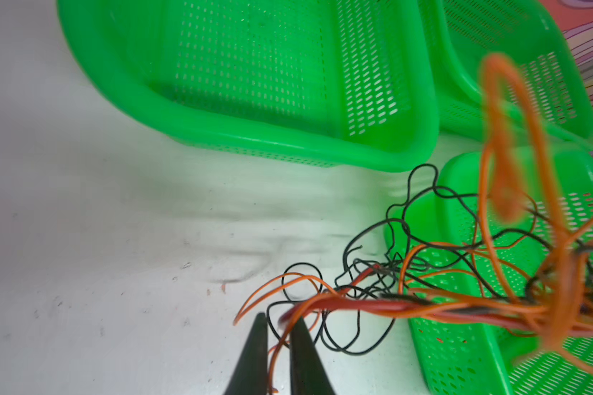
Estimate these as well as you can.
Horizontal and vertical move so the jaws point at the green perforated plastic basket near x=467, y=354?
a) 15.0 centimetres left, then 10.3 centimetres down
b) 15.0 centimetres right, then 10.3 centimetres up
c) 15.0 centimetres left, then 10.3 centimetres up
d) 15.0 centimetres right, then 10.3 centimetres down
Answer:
d
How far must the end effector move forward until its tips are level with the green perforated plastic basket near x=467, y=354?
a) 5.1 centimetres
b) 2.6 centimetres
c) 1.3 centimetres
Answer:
a
